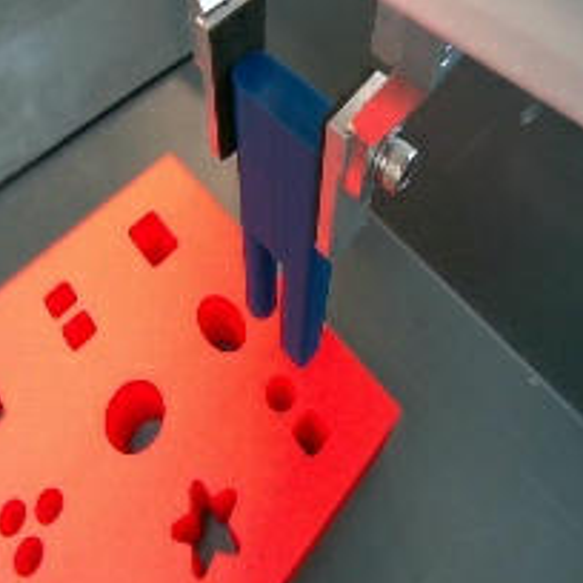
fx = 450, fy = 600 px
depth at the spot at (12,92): 391 millimeters
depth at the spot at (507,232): 320 millimeters
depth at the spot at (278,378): 278 millimeters
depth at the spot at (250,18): 135 millimeters
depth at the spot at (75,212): 382 millimeters
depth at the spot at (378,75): 119 millimeters
